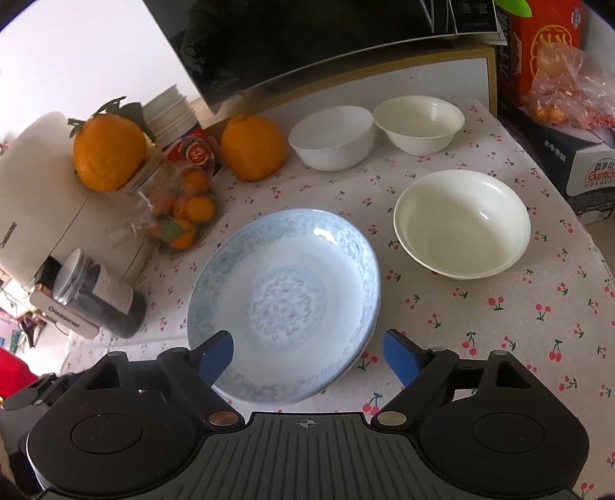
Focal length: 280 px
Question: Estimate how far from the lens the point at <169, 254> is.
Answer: 38.1 cm

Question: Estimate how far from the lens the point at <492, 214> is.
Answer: 21.6 cm

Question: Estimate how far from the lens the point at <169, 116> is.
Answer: 33.9 cm

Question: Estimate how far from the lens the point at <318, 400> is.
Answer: 20.7 cm

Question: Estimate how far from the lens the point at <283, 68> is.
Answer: 31.6 cm

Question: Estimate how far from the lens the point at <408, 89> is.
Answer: 37.6 cm

